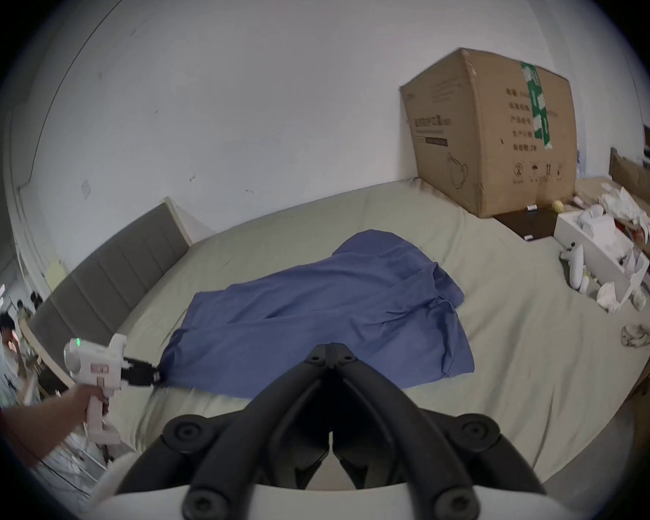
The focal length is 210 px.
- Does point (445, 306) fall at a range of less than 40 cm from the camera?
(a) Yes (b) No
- (a)
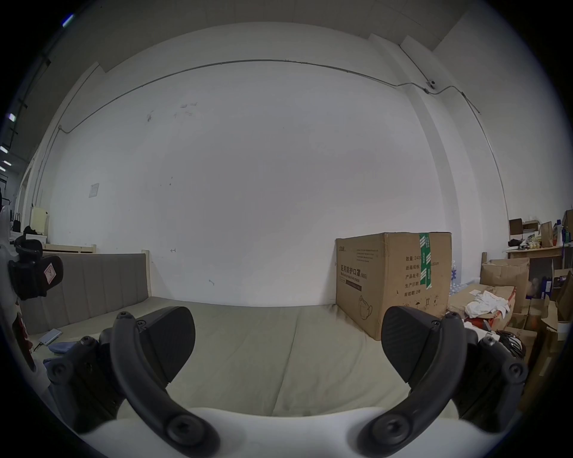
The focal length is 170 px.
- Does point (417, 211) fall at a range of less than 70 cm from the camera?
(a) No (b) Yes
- (a)
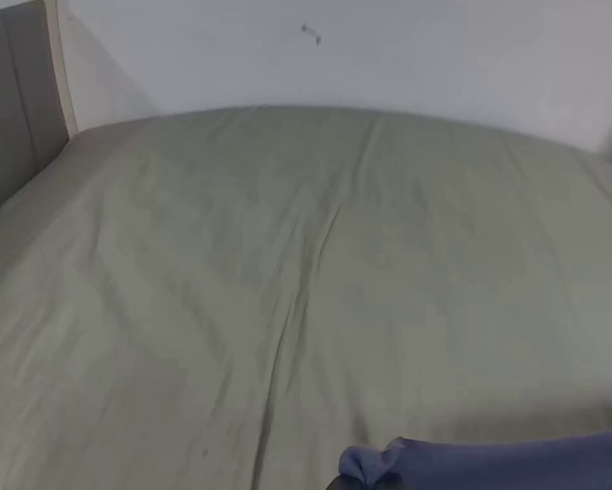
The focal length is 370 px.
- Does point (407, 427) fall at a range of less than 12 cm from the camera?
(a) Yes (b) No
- (b)
